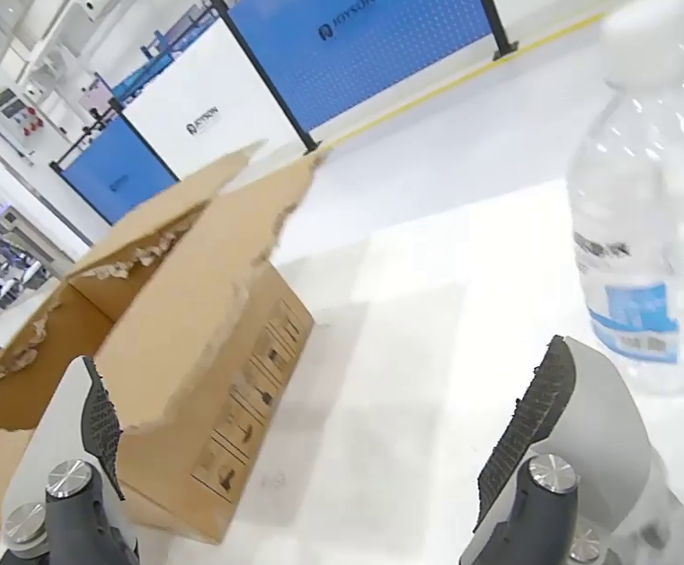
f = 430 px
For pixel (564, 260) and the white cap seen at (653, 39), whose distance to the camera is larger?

My answer is pixel (564, 260).

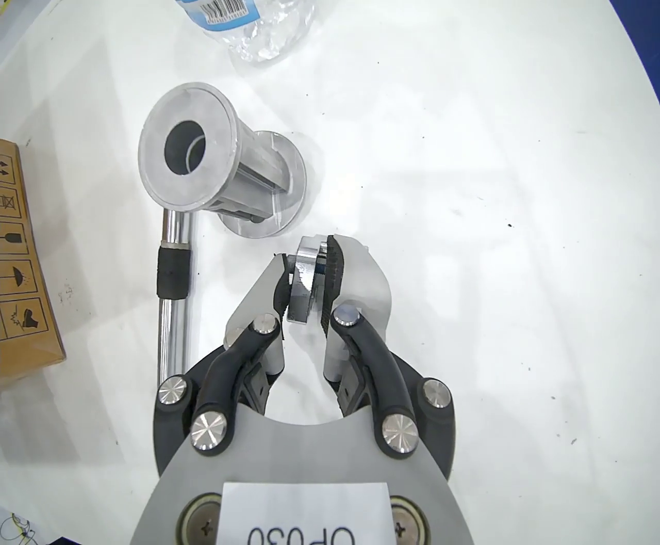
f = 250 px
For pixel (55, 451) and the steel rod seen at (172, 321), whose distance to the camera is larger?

My answer is pixel (55, 451).

